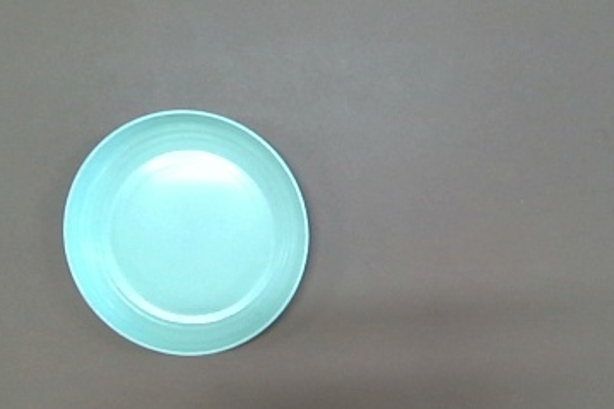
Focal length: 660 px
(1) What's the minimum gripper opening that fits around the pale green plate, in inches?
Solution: 7.9 inches.
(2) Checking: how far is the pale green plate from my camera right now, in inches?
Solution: 21.9 inches.
